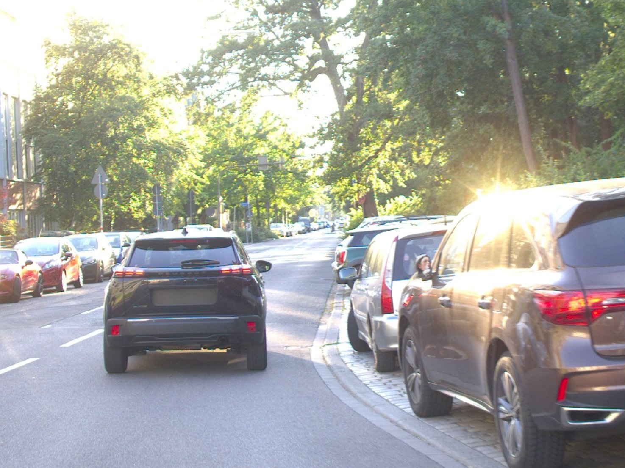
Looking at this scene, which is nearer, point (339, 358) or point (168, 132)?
point (339, 358)

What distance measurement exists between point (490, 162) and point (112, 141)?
24778mm

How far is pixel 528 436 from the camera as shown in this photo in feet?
27.4

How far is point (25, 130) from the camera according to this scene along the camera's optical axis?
77.2 metres

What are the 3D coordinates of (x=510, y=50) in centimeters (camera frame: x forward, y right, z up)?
(3412, 466, 428)

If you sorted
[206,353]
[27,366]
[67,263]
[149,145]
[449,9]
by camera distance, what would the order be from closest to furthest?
[206,353], [27,366], [449,9], [67,263], [149,145]

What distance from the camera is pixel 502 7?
31.3 meters

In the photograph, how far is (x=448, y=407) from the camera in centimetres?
1107

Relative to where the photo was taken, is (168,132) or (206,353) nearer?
(206,353)

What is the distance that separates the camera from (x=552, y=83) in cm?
3557

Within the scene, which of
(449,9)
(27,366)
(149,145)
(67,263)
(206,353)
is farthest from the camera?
(149,145)

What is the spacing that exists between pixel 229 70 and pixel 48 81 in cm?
967

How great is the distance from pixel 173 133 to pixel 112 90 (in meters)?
5.18

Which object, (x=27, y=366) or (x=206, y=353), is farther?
(x=27, y=366)

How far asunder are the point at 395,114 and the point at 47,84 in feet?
61.3

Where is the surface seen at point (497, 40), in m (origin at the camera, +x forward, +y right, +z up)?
(31.14, 3.98, 4.13)

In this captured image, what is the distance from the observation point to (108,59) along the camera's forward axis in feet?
246

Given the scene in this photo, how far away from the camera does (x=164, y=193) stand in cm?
7830

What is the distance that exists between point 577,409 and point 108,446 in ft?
13.3

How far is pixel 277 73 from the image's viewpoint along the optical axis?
7750 cm

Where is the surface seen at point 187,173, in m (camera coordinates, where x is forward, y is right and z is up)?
(74.40, -6.41, 3.09)

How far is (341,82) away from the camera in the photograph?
75059 mm

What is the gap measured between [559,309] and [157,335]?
7.47 m
